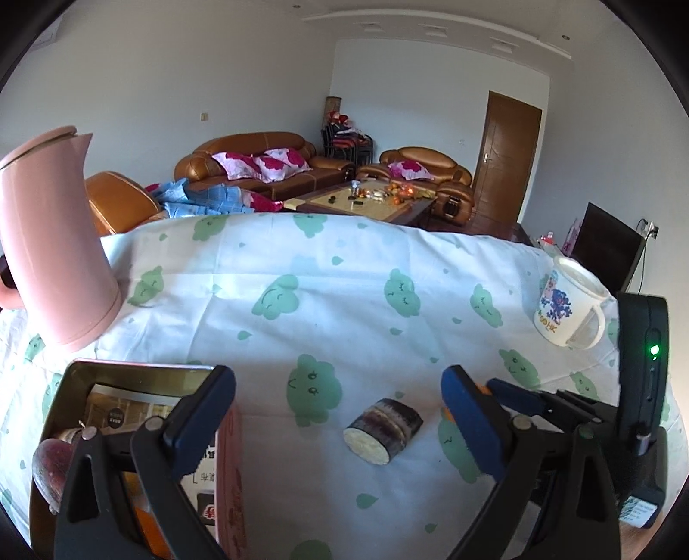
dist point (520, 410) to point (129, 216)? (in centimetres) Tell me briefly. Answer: As the crow flies, point (520, 410) to point (129, 216) is 129.2 cm.
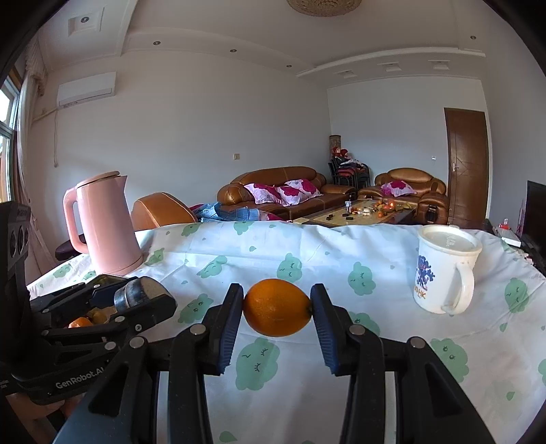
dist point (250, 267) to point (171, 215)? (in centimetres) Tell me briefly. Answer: As the crow flies, point (250, 267) to point (171, 215) is 114.6 cm.
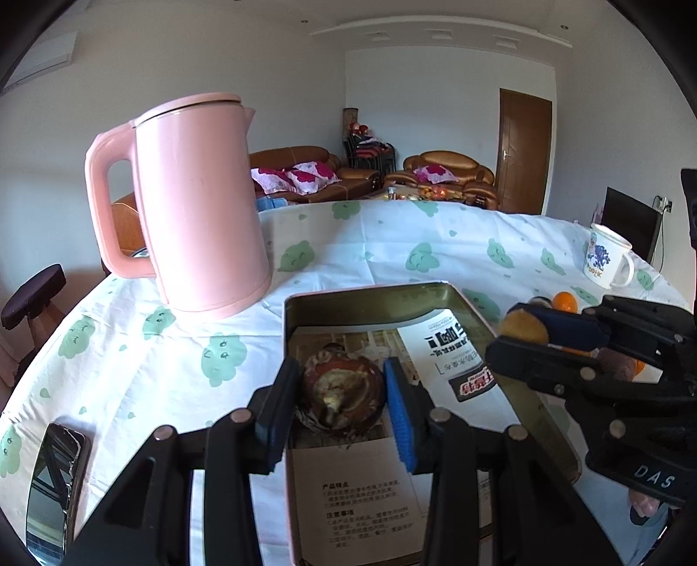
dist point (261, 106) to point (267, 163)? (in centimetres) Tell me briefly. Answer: As the crow flies, point (261, 106) to point (267, 163) is 82.9 cm.
